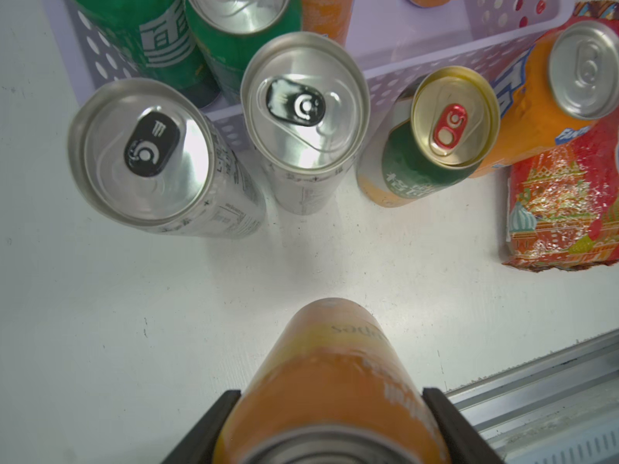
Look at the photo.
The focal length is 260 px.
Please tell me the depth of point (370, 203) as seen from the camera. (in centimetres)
~26.5 centimetres
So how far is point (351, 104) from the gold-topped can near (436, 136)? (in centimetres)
~6.4 centimetres
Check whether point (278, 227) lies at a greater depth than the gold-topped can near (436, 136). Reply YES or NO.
YES
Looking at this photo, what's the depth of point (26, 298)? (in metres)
~0.239 metres
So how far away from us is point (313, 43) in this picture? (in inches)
~4.7 inches
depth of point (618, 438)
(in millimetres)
~281 millimetres
